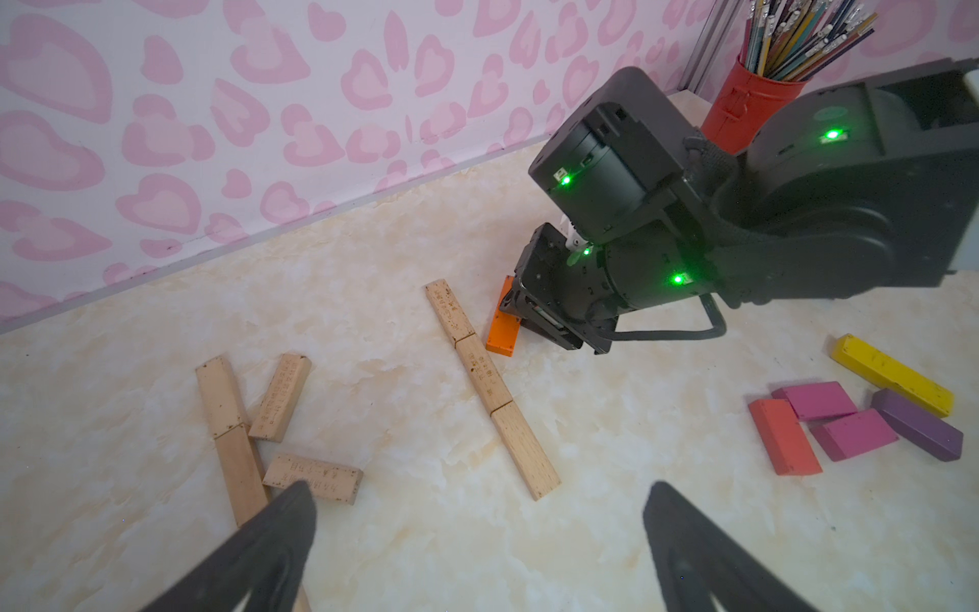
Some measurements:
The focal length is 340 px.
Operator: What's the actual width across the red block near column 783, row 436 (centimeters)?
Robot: 4 cm
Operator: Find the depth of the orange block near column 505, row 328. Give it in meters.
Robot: 0.36 m
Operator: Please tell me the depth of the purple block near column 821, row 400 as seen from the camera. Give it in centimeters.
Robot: 32 cm
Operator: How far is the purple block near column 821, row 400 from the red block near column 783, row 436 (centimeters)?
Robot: 6 cm
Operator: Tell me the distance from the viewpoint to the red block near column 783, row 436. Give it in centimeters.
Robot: 30 cm
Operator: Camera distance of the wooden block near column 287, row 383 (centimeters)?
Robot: 32 cm
